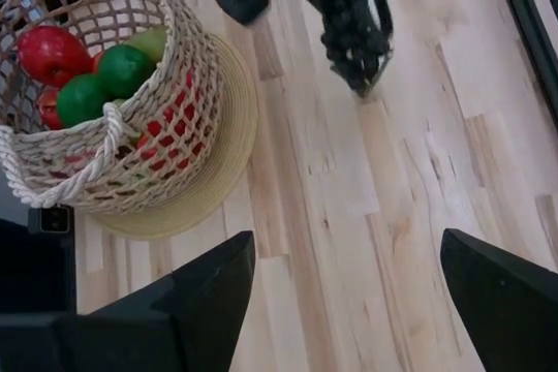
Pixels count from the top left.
How far is the basket @ (70, 163) from me, looking through this camera? Reply in plain English.
=> Looks like 34.5 centimeters.
The gripper needs to line up with the basket @ (70, 163); what side-to-side move does that take? Reply in plain English.
=> Looks like 26.7 centimeters to the left.
